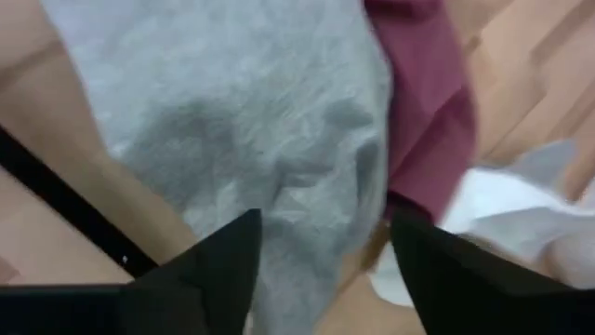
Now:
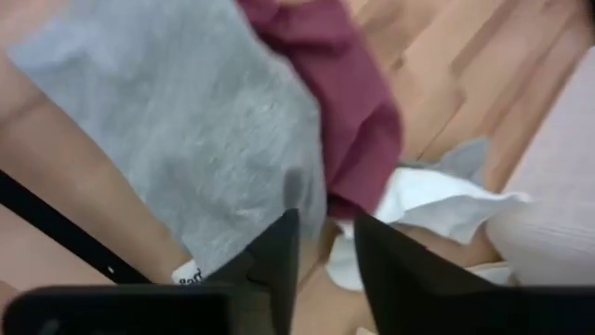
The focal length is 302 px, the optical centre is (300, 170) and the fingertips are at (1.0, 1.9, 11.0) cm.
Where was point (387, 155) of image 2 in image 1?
[459, 152]
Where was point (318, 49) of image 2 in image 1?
[398, 11]
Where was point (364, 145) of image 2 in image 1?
[436, 135]
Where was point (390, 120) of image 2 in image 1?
[463, 107]
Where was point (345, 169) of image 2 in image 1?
[409, 163]
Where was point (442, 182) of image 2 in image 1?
[518, 189]
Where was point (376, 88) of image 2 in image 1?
[456, 68]
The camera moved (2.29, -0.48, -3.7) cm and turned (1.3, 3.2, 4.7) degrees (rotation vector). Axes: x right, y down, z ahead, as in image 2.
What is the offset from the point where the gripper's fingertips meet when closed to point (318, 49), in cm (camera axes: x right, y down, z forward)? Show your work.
Match in image 1: (398, 11)
Lens distortion: small
Corrected for the turn = (398, 11) rotated by (-1.3, -3.2, -4.7) degrees = (366, 15)
Parallax in x = 366 - 318 = 48 px
Pixels from centre = 366 - 300 = 66 px
Depth = (focal length · move right - pixels from centre · move ahead) / parallax = (302 · 2.29 - 66 · (-3.7)) / 48 = (691.58 - (-244.2)) / 48 = 935.78 / 48 = 19.5 cm
Right of the camera = (x - centre x) · depth / focal length = (318 - 300) · 19.5 / 302 = 1.2 cm
Down from the camera = (y - centre y) · depth / focal length = (49 - 170) · 19.5 / 302 = -7.8 cm
From the fingertips = (right, down, depth) - fingertips = (1.2, -7.8, 19.5) - (1.0, 1.9, 11.0) = (0.2, -9.7, 8.5) cm
Between the fingers? no
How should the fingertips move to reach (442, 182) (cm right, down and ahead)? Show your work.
Match in image 1: (518, 189)
Lens distortion: small
Corrected for the turn = (518, 189) rotated by (-1.3, -3.2, -4.7) degrees = (495, 178)
Parallax in x = 495 - 442 = 53 px
Pixels from centre = 495 - 300 = 195 px
Depth = (focal length · move right - pixels from centre · move ahead) / parallax = (302 · 2.29 - 195 · (-3.7)) / 53 = (691.58 - (-721.5)) / 53 = 1413.08 / 53 = 26.7 cm
Right of the camera ≈ 12.7 cm
Down from the camera ≈ 1.1 cm
From the fingertips = (right, down, depth) - fingertips = (12.7, 1.1, 26.7) - (1.0, 1.9, 11.0) = (11.7, -0.8, 15.7) cm
Between the fingers? no
